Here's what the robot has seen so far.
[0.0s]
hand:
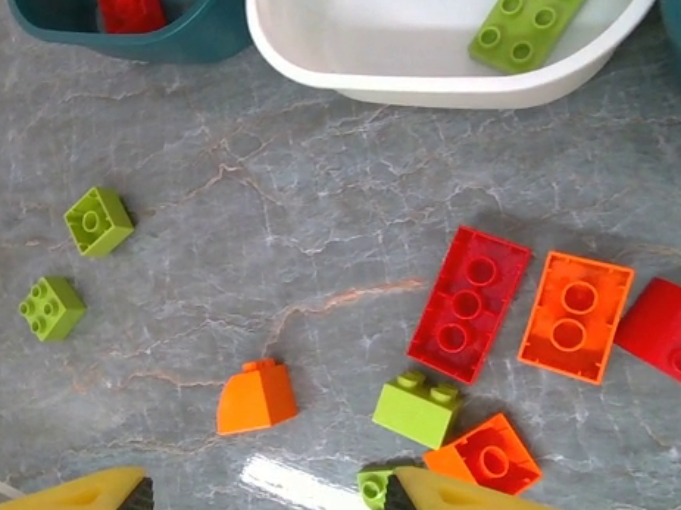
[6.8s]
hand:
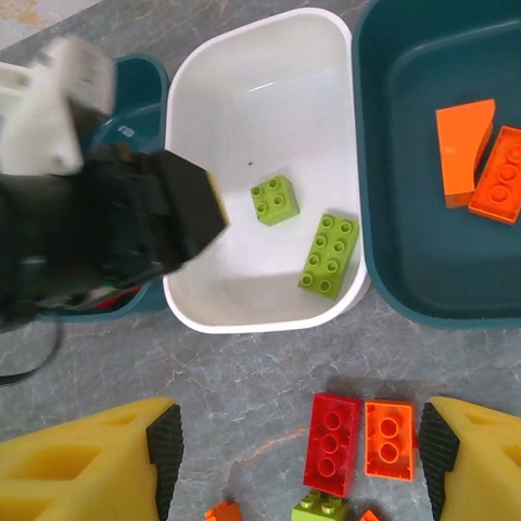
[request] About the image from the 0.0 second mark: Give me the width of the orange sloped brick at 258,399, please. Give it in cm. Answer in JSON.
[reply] {"estimate_cm": 4.0}
